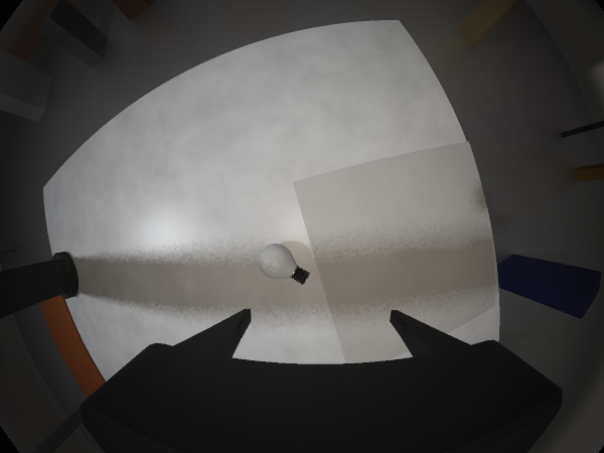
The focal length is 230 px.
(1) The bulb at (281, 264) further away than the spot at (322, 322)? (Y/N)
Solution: N
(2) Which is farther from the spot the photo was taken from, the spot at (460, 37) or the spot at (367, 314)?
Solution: the spot at (460, 37)
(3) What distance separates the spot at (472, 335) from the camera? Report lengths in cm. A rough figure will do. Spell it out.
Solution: twenty-seven centimetres
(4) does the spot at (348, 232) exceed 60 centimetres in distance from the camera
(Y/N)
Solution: N
